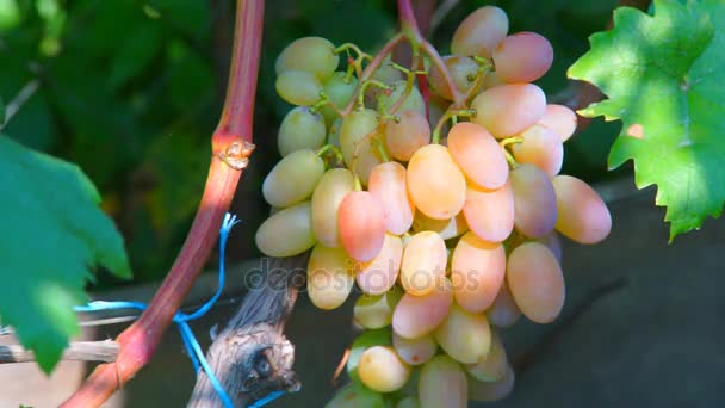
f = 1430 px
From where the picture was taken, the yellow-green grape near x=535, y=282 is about 488 mm away.
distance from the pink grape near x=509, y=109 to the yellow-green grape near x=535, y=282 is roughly 60 mm
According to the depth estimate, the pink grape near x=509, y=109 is 478 mm from the camera.
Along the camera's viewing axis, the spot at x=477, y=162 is 471 mm out.
